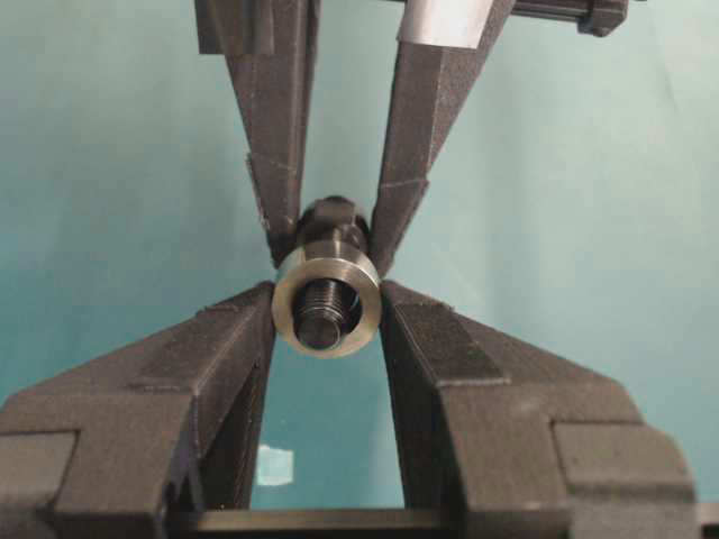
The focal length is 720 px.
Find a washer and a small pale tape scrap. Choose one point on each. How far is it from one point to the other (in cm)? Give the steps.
Washer: pixel (371, 304), depth ≈ 16.1 cm
Small pale tape scrap: pixel (272, 465), depth ≈ 24.5 cm
Difference across the image ≈ 6.7 cm
Depth difference = 24.5 - 16.1 = 8.4 cm
Distance = √(difference across the image² + depth difference²) = √(6.7² + 8.4²) = 10.7 cm
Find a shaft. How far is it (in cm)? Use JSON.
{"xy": [321, 314], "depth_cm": 15.6}
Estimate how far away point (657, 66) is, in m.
0.380
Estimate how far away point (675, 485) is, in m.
0.068
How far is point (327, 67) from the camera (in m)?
0.351
